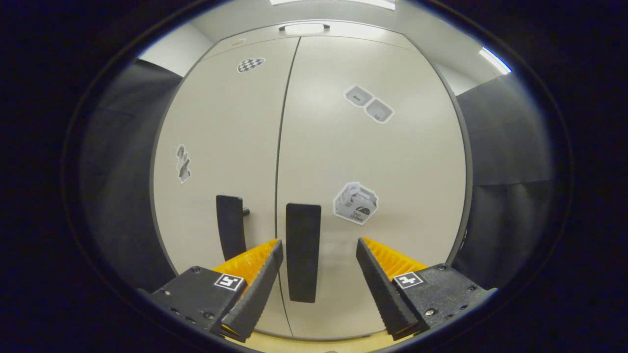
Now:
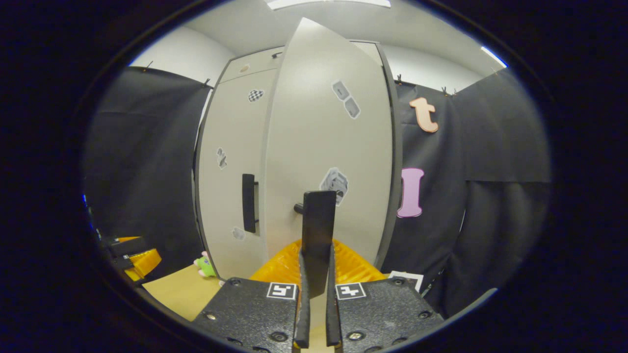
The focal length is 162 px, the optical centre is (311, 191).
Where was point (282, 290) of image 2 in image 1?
on the gripper
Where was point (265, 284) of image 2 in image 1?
on the gripper
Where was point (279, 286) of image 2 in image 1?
on the gripper
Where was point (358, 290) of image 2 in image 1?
on the gripper
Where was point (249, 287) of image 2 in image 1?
on the gripper
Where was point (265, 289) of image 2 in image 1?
on the gripper
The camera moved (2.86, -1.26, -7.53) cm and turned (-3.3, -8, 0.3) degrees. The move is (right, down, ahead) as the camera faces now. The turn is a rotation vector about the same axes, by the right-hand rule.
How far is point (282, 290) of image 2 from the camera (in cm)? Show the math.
Match in image 1: it moves with the camera, so can't triangulate
Depth by eye ≈ 6.2 cm
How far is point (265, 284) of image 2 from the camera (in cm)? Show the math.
Match in image 1: it moves with the camera, so can't triangulate
Depth by eye ≈ 6.5 cm
